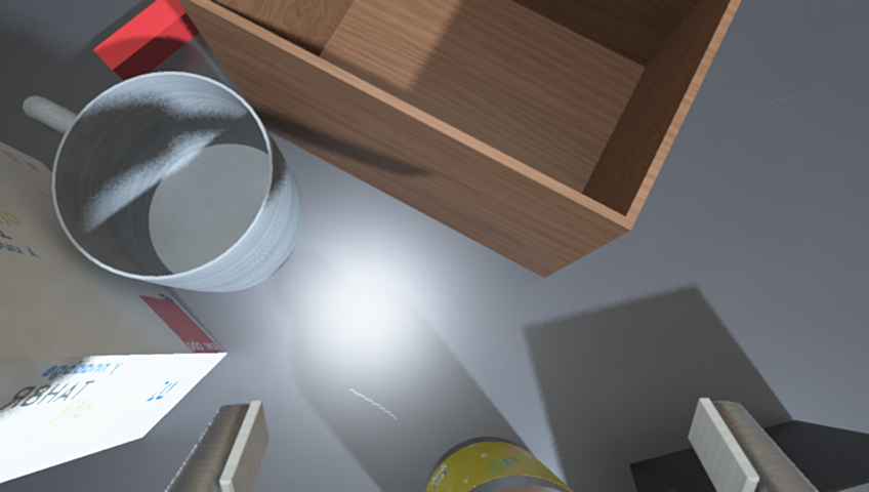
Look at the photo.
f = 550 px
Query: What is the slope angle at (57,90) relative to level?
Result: 0 deg
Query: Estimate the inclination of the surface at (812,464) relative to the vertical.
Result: 0 deg
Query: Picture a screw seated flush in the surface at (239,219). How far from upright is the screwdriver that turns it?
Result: 0 deg
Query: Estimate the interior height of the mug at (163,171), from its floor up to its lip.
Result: 6.9 centimetres
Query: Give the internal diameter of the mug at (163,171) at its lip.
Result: 8.1 centimetres
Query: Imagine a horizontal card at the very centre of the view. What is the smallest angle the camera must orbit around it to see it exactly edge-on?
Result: 79 deg
